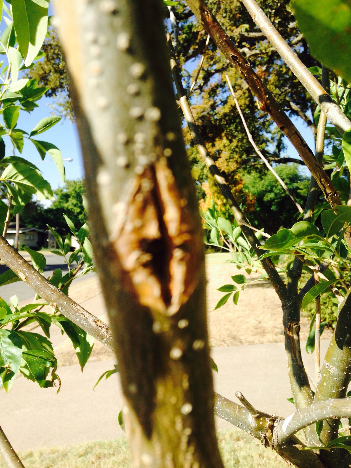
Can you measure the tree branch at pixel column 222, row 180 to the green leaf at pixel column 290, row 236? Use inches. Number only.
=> 11.3
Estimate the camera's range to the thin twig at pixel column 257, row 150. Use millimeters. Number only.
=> 926
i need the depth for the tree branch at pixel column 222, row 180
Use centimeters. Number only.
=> 85.9
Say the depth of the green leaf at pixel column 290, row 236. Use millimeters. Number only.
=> 597
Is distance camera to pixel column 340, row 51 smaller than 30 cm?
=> Nope.
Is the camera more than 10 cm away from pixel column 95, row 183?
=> Yep.
